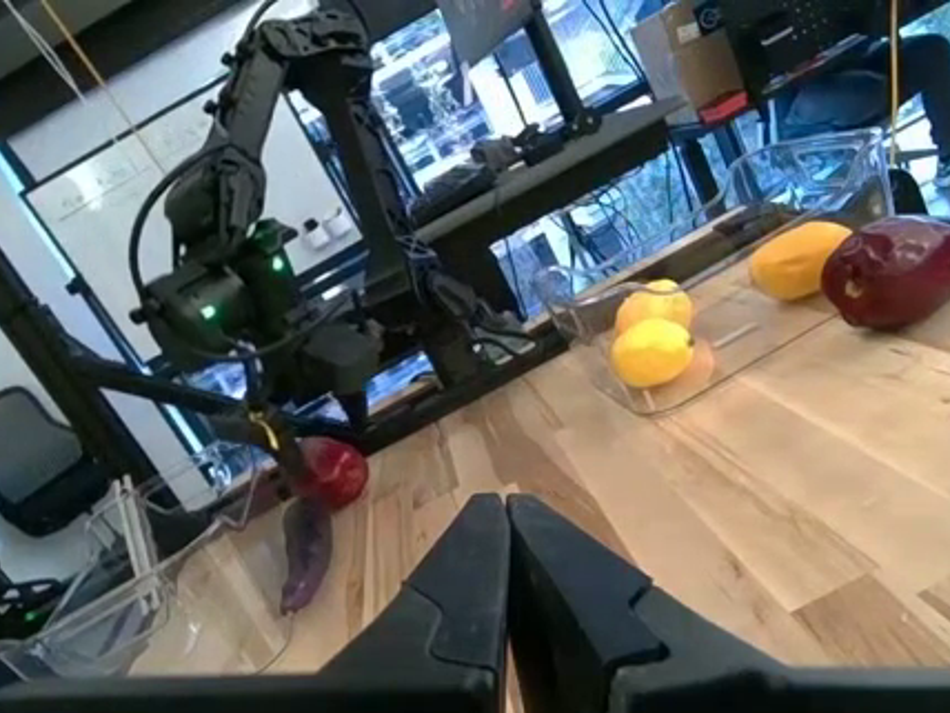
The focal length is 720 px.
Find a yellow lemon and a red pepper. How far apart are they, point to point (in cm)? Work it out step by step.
Yellow lemon: at (651, 352), depth ≈ 53.8 cm
Red pepper: at (900, 267), depth ≈ 44.7 cm
Gap in the image plane ≈ 13.8 cm
Depth gap = 53.8 - 44.7 = 9.1 cm
Distance = sqrt(gap in the image plane^2 + depth gap^2) = sqrt(13.8^2 + 9.1^2) = 16.5 cm
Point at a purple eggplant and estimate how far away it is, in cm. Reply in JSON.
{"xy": [307, 514], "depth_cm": 64.6}
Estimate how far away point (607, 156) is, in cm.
102.2
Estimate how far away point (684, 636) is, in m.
0.065
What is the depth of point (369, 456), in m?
0.779
